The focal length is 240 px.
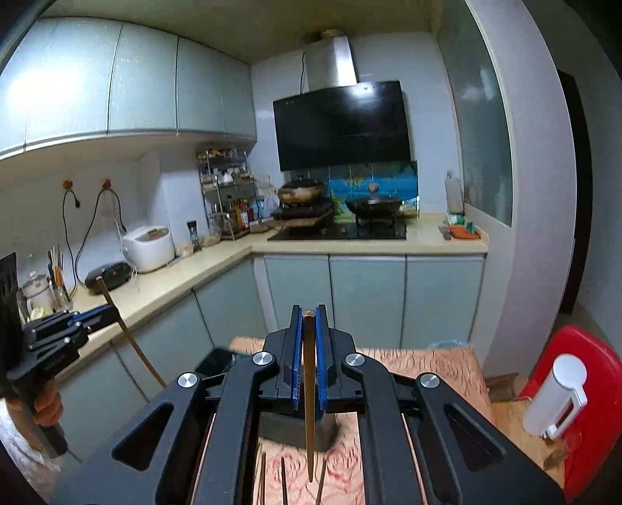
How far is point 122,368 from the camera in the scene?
553 millimetres

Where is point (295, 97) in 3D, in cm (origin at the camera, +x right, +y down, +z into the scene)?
(-9.0, -103.0, 131.8)

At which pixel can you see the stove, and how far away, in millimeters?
[342, 229], 1336 millimeters

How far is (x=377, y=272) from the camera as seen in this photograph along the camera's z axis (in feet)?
3.519

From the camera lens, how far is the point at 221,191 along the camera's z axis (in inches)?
57.17

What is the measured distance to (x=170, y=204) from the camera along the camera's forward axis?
1179mm

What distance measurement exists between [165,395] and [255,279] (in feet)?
4.360

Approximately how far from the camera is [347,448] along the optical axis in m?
0.307

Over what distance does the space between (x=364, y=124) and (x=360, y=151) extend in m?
0.172

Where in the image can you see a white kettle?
(556,396)

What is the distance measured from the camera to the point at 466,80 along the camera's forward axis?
746mm

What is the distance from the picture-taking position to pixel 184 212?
1280mm

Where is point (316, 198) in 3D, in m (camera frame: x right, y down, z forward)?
(0.043, -0.319, 1.334)

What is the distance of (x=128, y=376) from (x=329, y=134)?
1584mm

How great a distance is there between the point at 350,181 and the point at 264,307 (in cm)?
97.4

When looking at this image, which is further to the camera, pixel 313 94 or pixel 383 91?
pixel 313 94

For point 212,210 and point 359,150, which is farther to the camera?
point 212,210

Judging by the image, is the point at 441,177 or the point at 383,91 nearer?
the point at 383,91

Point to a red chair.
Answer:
(591, 389)

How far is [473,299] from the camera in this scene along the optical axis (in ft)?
3.056
